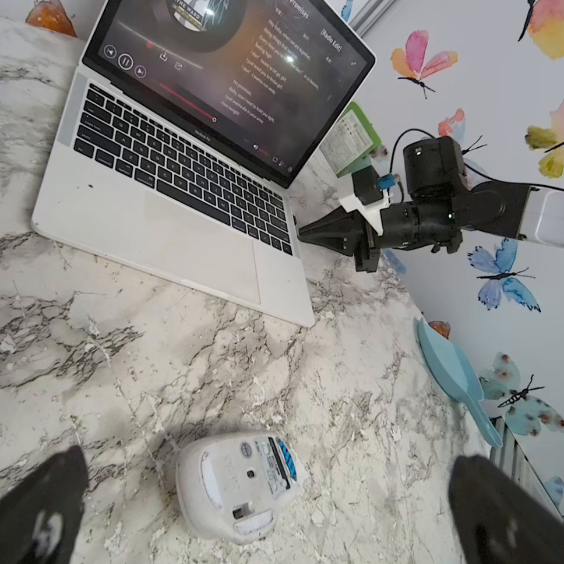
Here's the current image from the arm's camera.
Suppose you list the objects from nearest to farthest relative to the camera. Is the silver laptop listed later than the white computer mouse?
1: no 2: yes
2: yes

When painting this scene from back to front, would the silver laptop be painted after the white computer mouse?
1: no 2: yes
1: no

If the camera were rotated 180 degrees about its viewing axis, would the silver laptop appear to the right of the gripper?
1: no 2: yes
2: yes

